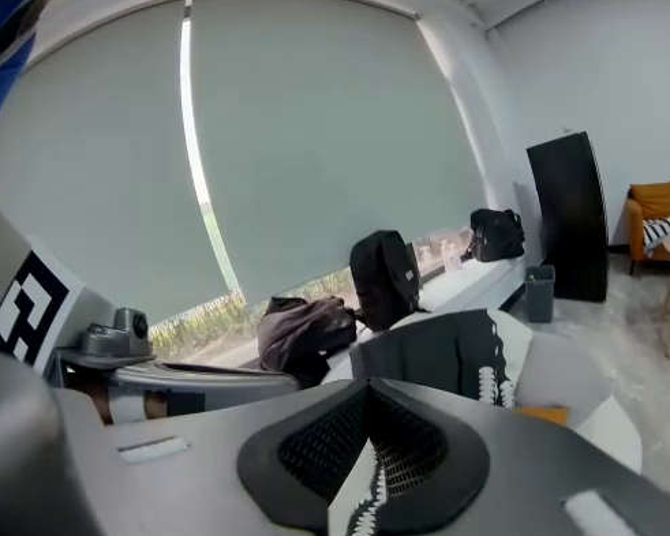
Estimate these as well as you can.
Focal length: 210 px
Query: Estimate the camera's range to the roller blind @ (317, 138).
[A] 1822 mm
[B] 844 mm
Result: [B]
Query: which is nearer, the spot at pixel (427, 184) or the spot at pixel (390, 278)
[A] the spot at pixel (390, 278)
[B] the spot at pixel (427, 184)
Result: [A]
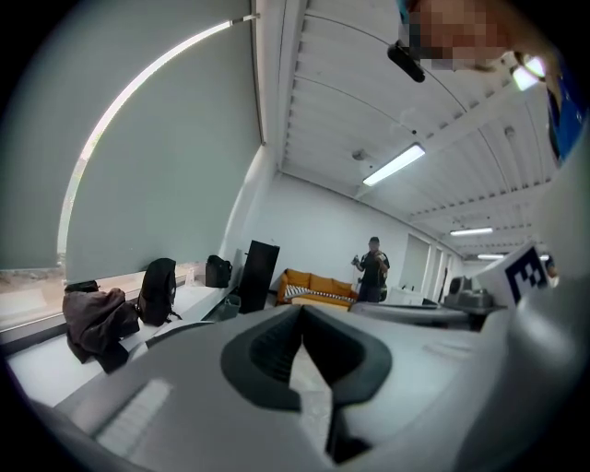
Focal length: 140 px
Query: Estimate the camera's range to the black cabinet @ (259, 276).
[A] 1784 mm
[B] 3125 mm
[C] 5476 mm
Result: [A]
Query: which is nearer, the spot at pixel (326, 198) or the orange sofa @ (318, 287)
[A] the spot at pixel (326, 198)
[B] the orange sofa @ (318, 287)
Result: [B]
